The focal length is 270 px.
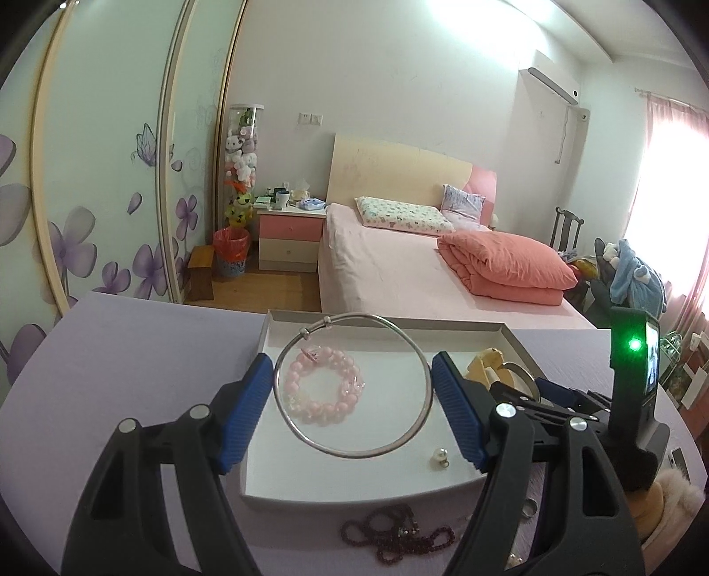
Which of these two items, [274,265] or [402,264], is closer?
[402,264]

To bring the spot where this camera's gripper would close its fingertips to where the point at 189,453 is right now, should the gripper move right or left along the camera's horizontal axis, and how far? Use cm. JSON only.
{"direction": "left", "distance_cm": 4.3}

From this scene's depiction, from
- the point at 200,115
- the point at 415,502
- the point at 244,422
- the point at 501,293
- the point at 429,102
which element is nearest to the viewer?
the point at 244,422

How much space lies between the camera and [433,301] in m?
1.064

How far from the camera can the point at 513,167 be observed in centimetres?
209.9

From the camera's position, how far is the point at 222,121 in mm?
1560

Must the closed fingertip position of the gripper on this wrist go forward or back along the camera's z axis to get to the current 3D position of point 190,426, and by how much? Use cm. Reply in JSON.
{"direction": "back", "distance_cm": 6.8}

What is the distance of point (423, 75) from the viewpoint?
161.4cm

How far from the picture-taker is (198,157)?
1.381m

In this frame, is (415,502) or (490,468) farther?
(415,502)

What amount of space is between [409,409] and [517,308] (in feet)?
3.792

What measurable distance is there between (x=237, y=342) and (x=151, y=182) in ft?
3.810

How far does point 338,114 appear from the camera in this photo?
1.727m

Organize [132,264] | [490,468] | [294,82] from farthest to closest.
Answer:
[294,82], [132,264], [490,468]

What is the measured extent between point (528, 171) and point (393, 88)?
61.52 inches

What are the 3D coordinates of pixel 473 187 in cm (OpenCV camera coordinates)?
(103.1, -88.7, 208.2)

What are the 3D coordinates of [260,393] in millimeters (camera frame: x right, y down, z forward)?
(-37, 41, 98)

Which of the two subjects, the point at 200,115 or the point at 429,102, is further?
the point at 429,102

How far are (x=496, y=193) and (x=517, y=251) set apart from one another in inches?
55.30

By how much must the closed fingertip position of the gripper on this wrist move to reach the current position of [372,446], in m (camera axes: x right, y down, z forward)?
(0.016, 0.100, 0.076)

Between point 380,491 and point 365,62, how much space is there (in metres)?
2.315

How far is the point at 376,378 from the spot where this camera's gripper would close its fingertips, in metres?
0.160

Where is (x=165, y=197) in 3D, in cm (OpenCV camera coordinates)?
(-92.0, -45.0, 104.1)

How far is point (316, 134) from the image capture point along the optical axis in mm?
1782

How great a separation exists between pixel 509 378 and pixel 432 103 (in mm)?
2222

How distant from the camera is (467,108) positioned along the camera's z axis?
1.785 meters

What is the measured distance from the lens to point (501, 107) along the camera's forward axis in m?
1.785
